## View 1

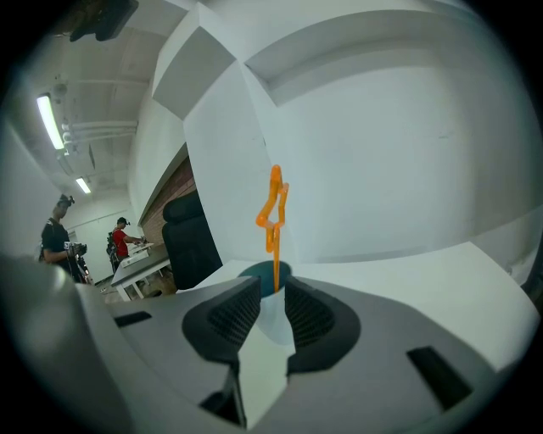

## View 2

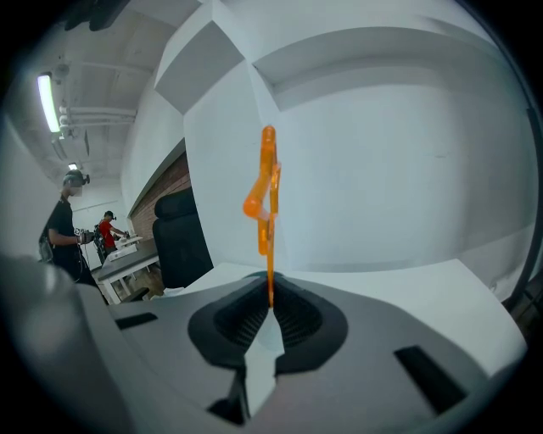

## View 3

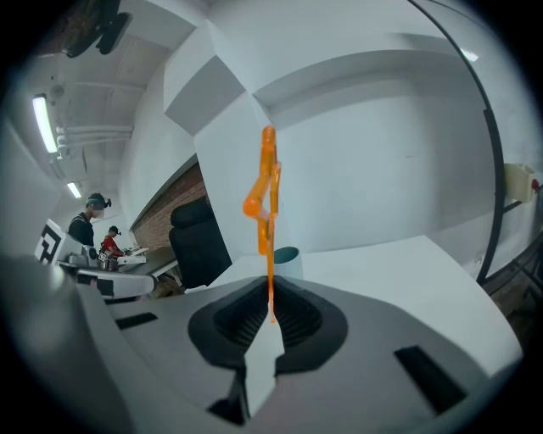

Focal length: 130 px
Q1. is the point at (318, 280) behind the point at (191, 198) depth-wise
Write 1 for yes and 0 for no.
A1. 0

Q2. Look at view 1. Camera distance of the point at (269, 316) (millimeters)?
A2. 126

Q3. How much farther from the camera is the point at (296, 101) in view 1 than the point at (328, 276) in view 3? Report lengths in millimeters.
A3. 62

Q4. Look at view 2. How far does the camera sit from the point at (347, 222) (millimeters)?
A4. 428

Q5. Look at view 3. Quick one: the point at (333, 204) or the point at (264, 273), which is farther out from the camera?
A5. point at (333, 204)

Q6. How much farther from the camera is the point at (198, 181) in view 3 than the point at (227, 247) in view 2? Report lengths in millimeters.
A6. 447

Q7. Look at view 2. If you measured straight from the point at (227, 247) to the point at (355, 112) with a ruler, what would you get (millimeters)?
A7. 682

